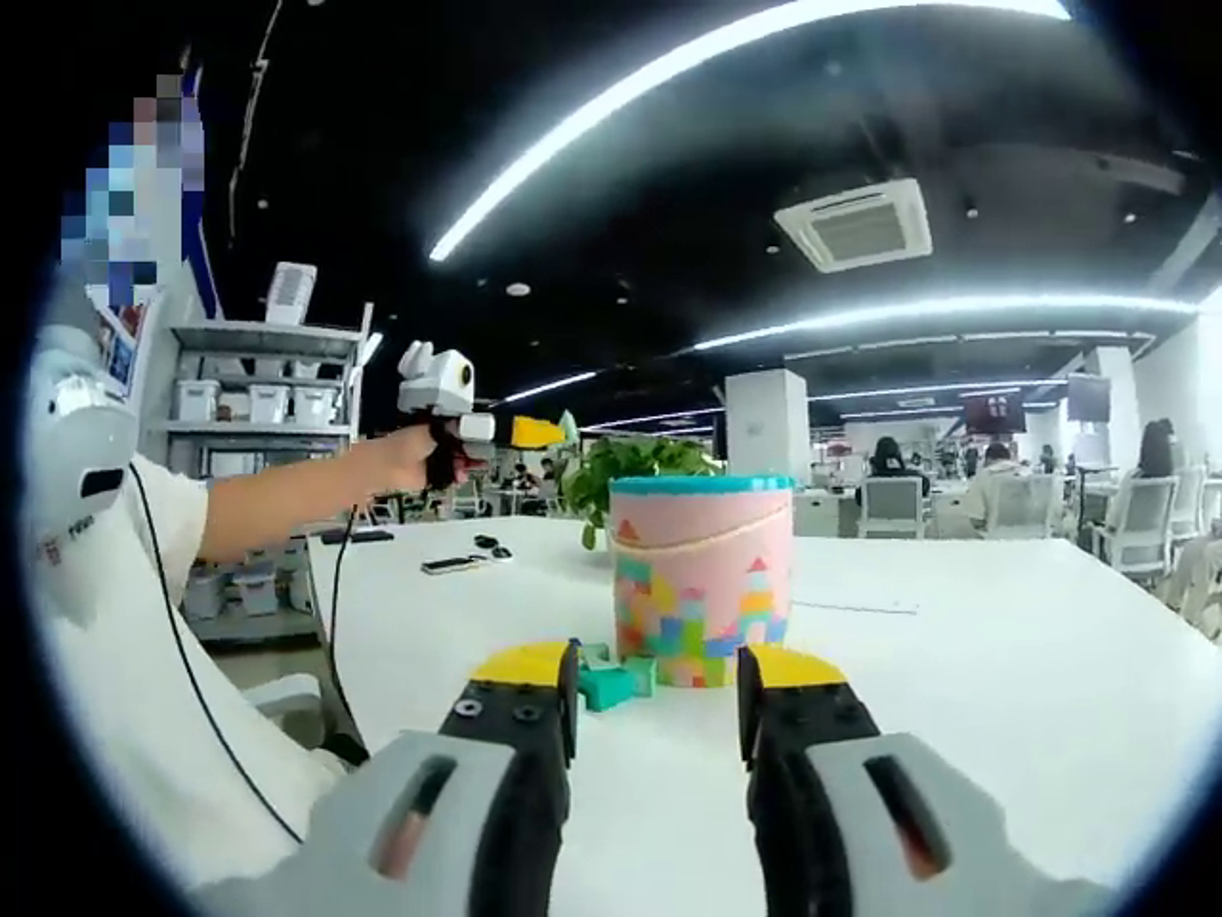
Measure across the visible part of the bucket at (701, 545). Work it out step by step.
True size ≈ 17.2 cm
Edge pixels: (615, 581), (789, 581)
Size in pixels = 789 - 615 = 174 px
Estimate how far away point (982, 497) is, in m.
1.78
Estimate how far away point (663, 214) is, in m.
2.35
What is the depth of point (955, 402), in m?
4.68
